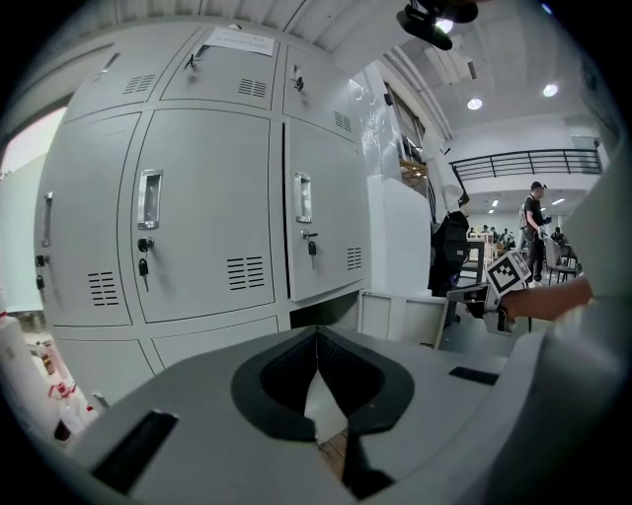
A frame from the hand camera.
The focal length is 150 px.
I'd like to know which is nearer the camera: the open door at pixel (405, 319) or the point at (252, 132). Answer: the point at (252, 132)
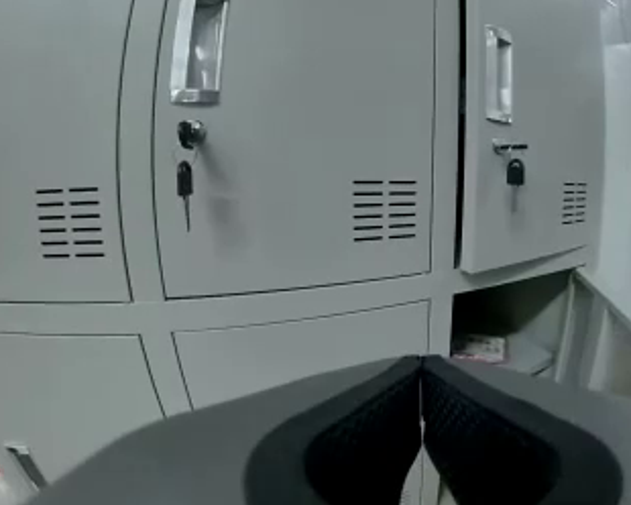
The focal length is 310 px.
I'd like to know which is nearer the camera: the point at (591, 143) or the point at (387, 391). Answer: the point at (387, 391)
